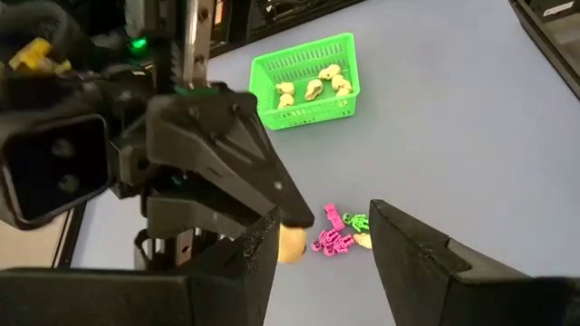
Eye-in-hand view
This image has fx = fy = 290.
Q: For this image, is point column 518, row 22 less than 0.9 m away from the camera?
A: Yes
Q: Is point column 367, row 246 further back in the scene than point column 224, row 265?
A: Yes
Q: Find out if point column 102, row 248 is farther than 0.2 m from the camera
A: Yes
Q: From where the camera is, is point column 279, row 128 the more distant one compared to point column 541, row 258?
A: Yes
Q: How much distance separates the camera from point column 176, row 24?
A: 0.135 m
Q: What is the Euclidean distance between point column 367, row 246 and point column 518, row 22?
A: 0.361 m
